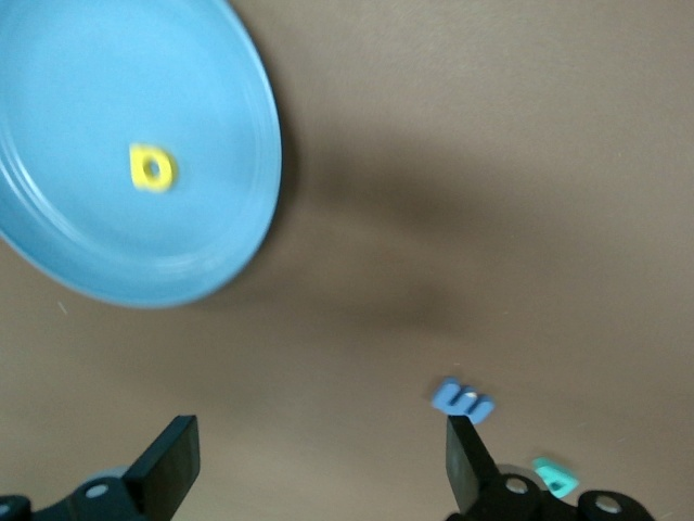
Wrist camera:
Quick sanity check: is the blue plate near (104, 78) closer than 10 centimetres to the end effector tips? No.
